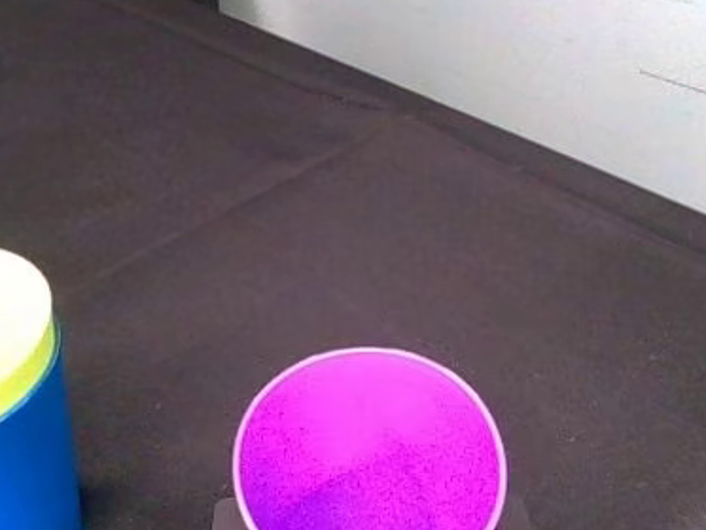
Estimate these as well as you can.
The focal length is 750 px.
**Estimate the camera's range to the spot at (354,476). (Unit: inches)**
7.5 in

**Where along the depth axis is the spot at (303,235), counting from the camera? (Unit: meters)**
0.371 m

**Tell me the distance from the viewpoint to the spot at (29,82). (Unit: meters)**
0.494 m

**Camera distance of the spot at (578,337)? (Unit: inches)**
12.7 in

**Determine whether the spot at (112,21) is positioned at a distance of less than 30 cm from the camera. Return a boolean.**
False

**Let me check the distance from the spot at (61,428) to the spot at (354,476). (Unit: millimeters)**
80 mm

